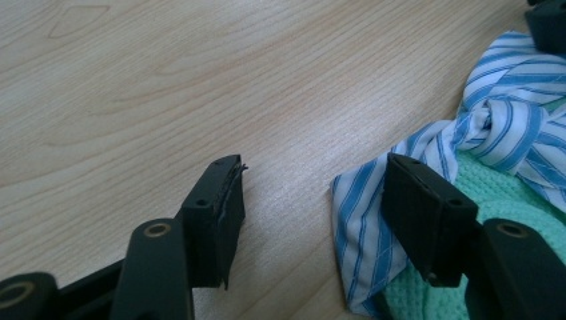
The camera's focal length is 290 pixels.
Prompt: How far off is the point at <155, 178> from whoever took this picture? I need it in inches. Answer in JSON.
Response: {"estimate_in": 4.5}

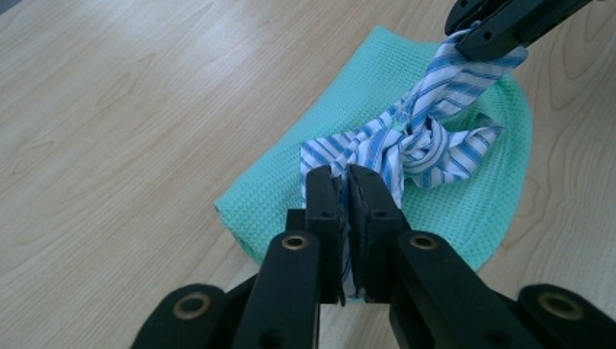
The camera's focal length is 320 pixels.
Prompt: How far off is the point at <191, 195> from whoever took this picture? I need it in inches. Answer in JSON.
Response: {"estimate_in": 7.5}

